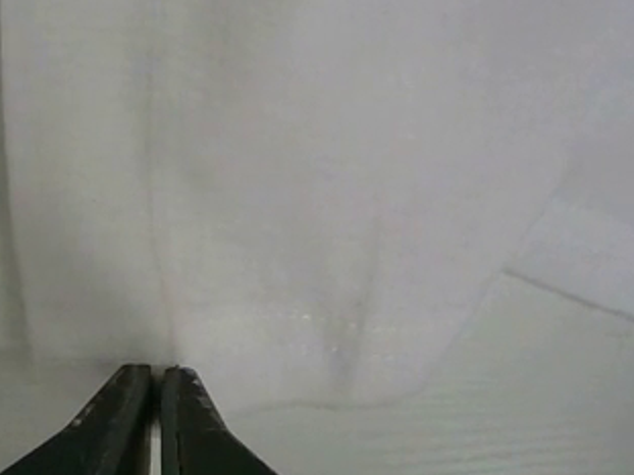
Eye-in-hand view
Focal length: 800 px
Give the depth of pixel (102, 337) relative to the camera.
~16.5 centimeters.
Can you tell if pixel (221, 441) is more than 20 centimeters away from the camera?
No.
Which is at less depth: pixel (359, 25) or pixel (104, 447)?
Pixel (104, 447).
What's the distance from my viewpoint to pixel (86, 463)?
~9.1 centimeters.
